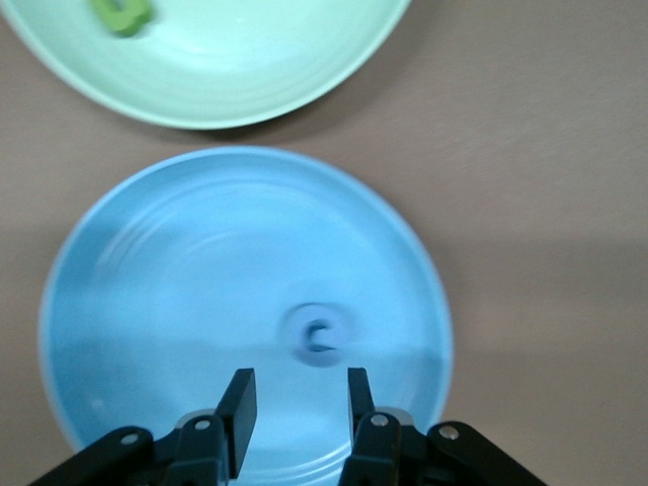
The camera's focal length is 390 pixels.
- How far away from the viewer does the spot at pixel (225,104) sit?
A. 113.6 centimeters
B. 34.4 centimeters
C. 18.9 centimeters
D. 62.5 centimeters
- C. 18.9 centimeters
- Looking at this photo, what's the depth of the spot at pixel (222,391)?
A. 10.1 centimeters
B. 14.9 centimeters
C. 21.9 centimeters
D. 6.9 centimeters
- C. 21.9 centimeters
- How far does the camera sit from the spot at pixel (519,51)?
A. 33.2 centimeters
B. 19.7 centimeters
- B. 19.7 centimeters
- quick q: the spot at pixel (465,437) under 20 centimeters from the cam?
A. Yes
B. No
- A. Yes
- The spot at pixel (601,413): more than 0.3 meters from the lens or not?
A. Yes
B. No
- B. No
